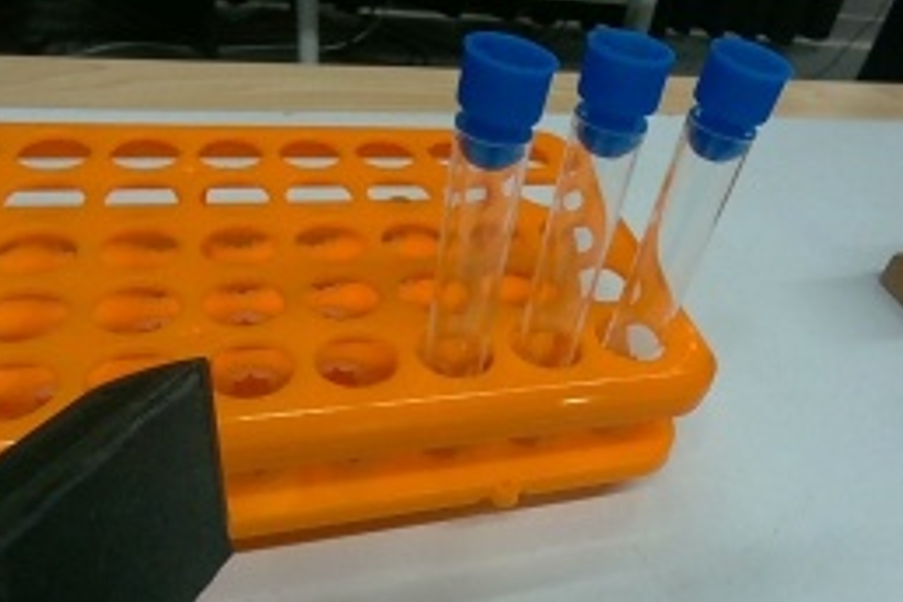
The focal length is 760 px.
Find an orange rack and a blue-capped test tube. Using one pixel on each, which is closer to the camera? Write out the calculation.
Orange rack: pixel (22, 260), depth ≈ 17.8 cm
Blue-capped test tube: pixel (628, 57), depth ≈ 13.5 cm
Depths: 13.5 < 17.8
Closer: blue-capped test tube
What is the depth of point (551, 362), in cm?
18.0
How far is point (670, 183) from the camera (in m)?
0.163
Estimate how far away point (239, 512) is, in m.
0.168
